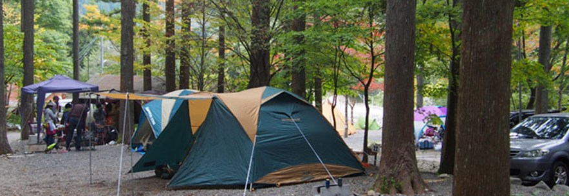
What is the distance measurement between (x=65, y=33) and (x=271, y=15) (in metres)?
34.4

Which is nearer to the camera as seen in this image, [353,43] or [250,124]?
[250,124]

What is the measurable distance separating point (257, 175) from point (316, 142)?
146cm

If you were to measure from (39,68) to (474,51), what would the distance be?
27311 mm

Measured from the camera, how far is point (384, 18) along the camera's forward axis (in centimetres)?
1142

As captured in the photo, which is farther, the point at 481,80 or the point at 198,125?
the point at 198,125

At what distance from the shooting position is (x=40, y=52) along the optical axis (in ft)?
88.3

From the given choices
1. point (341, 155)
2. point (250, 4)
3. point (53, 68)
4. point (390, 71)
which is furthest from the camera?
point (53, 68)

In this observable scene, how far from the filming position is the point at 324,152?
1013 centimetres

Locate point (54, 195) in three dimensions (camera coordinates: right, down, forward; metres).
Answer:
(-3.53, 1.50, 8.55)

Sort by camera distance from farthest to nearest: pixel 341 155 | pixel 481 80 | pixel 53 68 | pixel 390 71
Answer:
pixel 53 68 → pixel 341 155 → pixel 390 71 → pixel 481 80

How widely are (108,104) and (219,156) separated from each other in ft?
35.5

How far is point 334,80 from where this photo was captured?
45.7 feet

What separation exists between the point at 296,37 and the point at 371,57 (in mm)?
2255

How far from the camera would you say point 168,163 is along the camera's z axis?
1071 centimetres

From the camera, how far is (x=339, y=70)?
1378 centimetres

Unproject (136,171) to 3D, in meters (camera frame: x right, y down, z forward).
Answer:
(-2.74, 1.37, 10.32)

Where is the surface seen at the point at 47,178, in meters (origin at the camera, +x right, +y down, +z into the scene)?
(-4.47, 1.51, 10.50)

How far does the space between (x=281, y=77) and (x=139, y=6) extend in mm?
16020

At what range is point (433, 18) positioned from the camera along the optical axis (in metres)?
10.1

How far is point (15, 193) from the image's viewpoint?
871 centimetres

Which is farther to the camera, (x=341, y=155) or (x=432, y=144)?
(x=432, y=144)

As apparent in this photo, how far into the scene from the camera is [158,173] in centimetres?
1062
